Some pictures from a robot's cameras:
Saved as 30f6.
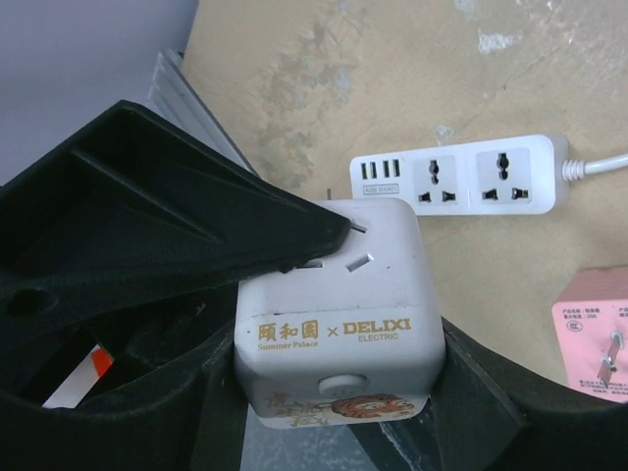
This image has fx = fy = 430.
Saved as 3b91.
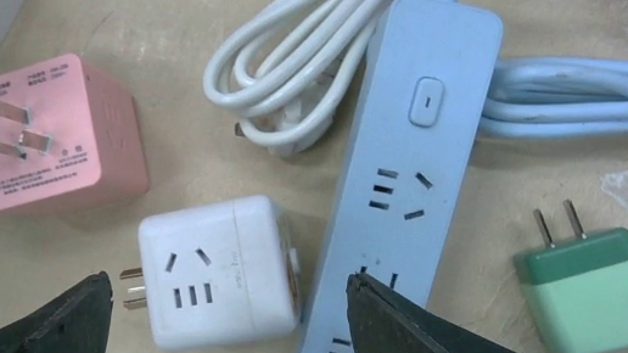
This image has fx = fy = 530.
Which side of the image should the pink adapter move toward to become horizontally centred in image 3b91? right
